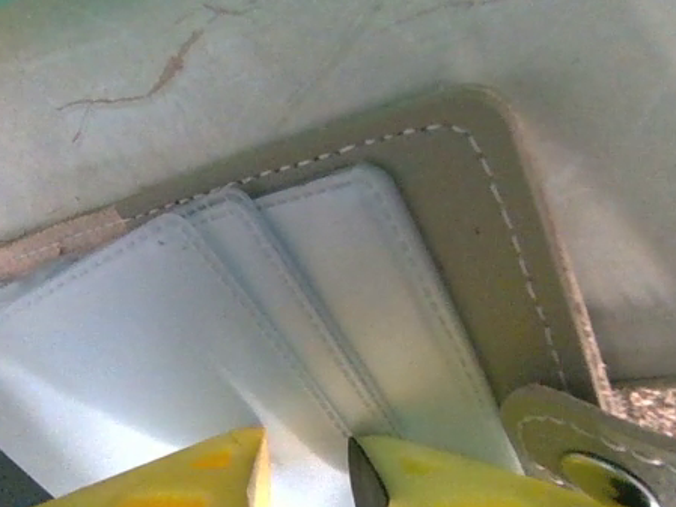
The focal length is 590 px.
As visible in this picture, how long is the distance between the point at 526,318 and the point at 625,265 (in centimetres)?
1.2

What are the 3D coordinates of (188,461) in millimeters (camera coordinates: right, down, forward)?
(-20, 28, 78)

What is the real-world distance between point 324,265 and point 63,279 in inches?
1.56

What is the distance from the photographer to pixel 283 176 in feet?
0.238

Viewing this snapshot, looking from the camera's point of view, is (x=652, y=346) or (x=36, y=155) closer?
(x=652, y=346)

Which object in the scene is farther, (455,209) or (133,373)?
(133,373)

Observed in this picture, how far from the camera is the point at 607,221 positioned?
0.063 m

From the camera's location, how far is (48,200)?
0.317ft

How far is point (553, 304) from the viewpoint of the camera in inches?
2.58

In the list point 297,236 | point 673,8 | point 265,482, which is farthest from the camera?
point 265,482

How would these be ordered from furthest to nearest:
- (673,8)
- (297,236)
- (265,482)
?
(265,482) → (297,236) → (673,8)

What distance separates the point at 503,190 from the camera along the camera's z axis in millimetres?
61

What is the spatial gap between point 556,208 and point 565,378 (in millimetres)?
20

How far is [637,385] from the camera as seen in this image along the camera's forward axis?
2.78 inches

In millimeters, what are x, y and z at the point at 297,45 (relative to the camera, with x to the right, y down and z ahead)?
(-5, -23, 65)

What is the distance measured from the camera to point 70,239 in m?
0.098

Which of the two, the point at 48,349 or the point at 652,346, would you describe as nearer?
the point at 652,346

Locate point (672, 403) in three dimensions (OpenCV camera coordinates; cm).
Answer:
(3.7, 1.7, 6.8)

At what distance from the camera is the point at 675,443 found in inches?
2.26

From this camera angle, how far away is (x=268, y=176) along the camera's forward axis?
0.241ft

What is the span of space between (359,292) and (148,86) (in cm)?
3.8

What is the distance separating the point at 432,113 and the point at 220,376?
0.164 ft
